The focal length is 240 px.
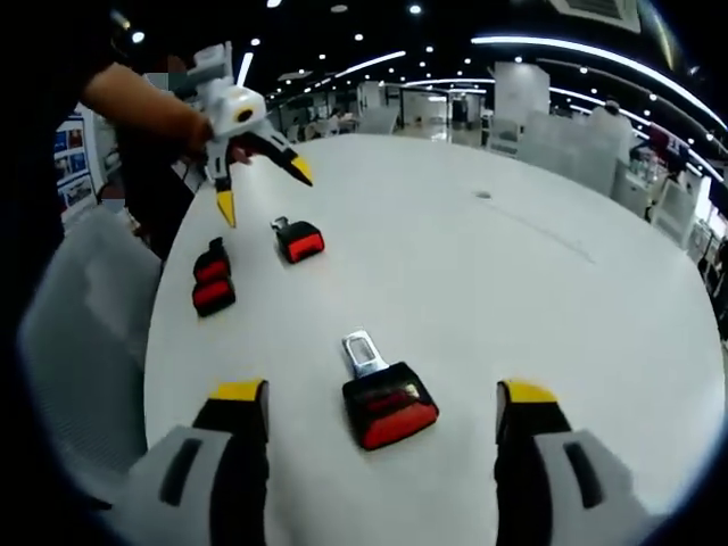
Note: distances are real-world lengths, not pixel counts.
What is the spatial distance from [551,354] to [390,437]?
6.20 inches

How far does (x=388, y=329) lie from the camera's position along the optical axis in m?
0.202

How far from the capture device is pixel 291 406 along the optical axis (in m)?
0.149

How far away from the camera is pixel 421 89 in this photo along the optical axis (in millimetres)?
4542

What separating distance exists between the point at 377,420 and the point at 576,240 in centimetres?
43.2

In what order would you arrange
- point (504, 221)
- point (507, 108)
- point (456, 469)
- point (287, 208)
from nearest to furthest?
1. point (456, 469)
2. point (504, 221)
3. point (287, 208)
4. point (507, 108)

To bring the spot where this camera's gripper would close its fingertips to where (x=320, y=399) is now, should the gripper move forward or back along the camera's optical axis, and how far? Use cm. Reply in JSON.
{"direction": "forward", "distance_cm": 2.9}

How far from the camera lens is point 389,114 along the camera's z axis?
1.370m

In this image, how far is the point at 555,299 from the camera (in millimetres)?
211

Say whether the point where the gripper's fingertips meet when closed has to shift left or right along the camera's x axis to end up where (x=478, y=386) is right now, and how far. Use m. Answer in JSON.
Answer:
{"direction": "right", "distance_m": 0.075}

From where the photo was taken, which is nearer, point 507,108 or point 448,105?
point 507,108

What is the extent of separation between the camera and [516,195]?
1.475 feet

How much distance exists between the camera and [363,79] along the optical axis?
4511 millimetres

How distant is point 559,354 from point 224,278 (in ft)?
1.140

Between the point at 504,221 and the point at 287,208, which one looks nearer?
the point at 504,221

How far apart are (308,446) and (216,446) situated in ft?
0.296

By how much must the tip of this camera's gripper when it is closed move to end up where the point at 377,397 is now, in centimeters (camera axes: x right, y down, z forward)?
(-0.1, 0.6, 0.1)

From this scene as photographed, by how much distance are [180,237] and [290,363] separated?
0.469m

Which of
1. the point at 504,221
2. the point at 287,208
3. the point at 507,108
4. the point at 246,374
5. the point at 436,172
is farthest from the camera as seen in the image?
the point at 507,108

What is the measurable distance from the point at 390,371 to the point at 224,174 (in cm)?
29.5

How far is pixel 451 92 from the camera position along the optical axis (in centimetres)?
430.7

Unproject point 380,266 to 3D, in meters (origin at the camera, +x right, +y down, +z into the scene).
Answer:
(0.011, -0.014, 0.271)

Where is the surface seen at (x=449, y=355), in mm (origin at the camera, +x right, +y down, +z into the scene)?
(62, 60, 177)

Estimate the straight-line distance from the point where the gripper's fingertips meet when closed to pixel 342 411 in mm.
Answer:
42

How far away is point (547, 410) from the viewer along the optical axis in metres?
0.066

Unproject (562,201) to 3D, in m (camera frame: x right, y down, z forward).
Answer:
(0.487, -0.198, 0.447)

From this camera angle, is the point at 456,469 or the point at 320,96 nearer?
the point at 456,469
